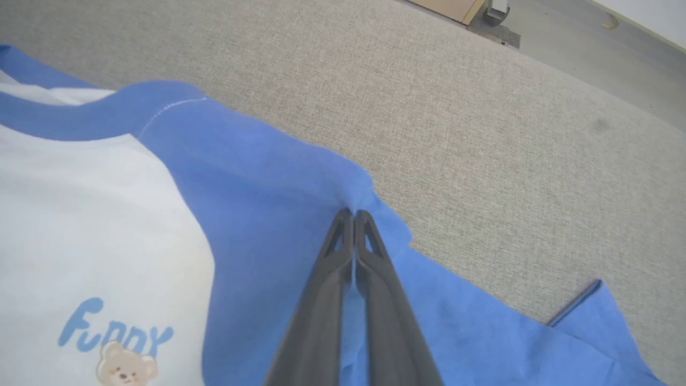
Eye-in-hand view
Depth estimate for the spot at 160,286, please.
Estimated at 5.0 inches.

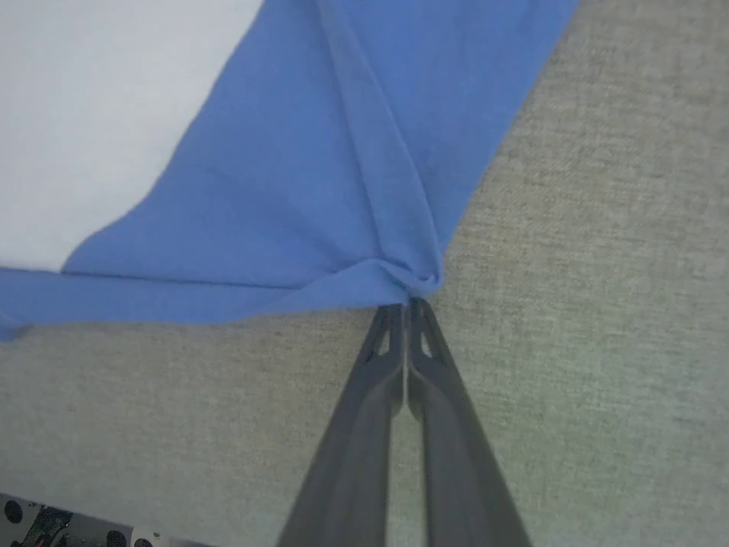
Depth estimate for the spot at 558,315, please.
Estimated at 3.9 inches.

